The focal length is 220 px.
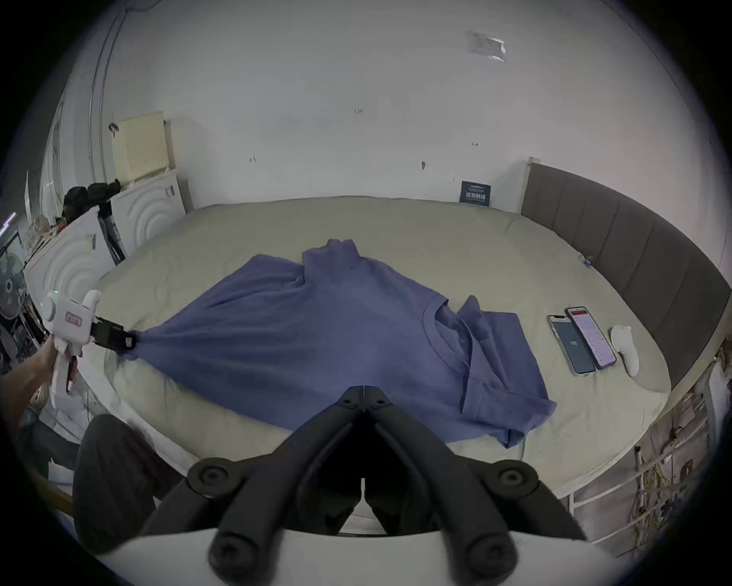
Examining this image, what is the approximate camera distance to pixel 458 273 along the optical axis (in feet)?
1.492

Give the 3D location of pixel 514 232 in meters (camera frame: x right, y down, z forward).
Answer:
(0.558, -0.230, 0.670)

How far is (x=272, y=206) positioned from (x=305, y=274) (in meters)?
0.766

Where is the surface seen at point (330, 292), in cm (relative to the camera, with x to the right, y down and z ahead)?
(-6.1, -0.3, 37.2)

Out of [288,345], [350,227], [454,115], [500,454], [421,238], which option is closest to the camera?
[500,454]

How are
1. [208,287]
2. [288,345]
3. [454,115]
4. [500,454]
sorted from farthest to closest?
[454,115]
[208,287]
[288,345]
[500,454]

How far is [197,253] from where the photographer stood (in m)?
0.552

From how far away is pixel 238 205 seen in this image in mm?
1084

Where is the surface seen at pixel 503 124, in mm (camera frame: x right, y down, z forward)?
(720, -887, 757)

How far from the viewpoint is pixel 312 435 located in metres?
0.066

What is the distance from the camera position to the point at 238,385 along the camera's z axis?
0.789 ft

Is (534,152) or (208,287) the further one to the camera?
(534,152)

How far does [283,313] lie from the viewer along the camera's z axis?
1.108 ft

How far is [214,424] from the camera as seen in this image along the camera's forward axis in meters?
0.196

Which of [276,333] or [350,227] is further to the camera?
[350,227]

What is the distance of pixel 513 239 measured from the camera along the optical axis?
24.30 inches

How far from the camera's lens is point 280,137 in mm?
933

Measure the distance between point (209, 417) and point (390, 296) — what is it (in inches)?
13.00

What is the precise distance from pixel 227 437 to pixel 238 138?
1.449m

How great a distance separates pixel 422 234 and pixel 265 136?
1066 mm

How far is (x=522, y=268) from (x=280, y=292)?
580 mm

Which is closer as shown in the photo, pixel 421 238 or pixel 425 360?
pixel 425 360

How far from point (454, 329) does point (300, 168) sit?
45.60 inches
